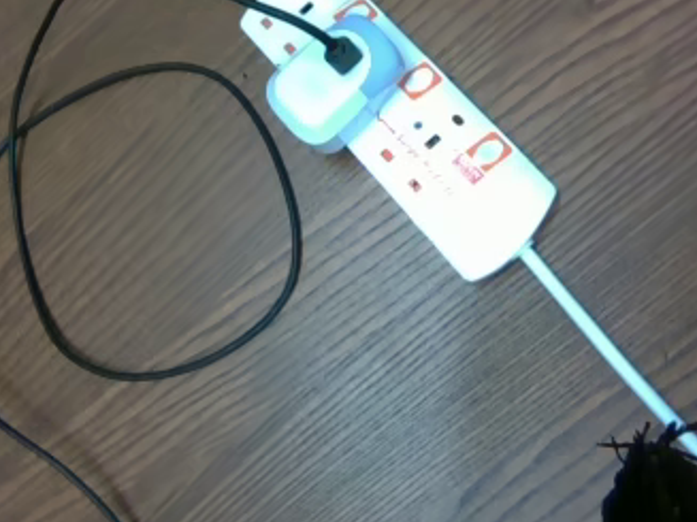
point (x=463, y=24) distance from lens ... 39.4 cm.
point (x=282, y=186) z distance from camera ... 41.0 cm.
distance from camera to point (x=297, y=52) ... 35.6 cm.
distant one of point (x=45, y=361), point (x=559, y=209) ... Point (x=45, y=361).
